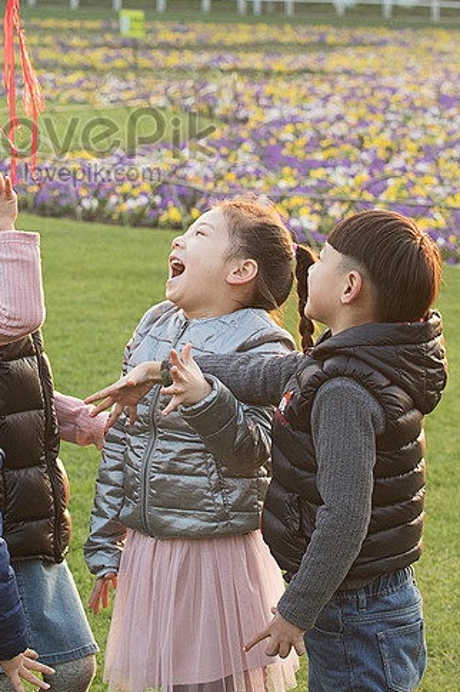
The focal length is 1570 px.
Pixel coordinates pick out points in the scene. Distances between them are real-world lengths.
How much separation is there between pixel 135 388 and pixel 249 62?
18031mm

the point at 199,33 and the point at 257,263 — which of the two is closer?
the point at 257,263

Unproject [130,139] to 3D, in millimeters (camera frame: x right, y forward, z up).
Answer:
(-793, 12542, 1655)

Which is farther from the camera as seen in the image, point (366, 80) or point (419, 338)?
point (366, 80)

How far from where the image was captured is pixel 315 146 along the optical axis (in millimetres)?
11716

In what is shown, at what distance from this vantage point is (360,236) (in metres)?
2.68

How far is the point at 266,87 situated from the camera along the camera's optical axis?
16292 mm

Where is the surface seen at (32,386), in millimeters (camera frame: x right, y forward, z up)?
(-378, 3008, -78)

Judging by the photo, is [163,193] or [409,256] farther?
[163,193]

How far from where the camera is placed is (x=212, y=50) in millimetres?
22750

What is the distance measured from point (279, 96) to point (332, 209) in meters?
6.05

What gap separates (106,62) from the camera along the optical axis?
19583 millimetres

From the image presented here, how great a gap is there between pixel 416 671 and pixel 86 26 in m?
25.3

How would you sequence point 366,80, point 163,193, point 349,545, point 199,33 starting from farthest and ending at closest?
1. point 199,33
2. point 366,80
3. point 163,193
4. point 349,545

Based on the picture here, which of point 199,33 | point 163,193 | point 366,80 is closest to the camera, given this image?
point 163,193

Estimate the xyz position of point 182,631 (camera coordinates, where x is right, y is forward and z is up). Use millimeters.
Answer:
(-89, 2898, -506)

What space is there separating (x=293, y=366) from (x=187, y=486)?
0.30 meters

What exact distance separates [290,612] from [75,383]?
3690 mm

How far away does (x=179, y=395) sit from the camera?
2.71 m

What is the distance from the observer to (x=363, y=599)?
276 cm

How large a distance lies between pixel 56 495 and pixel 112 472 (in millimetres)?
168

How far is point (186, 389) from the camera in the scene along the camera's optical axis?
2698 millimetres

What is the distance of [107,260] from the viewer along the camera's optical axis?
8734mm
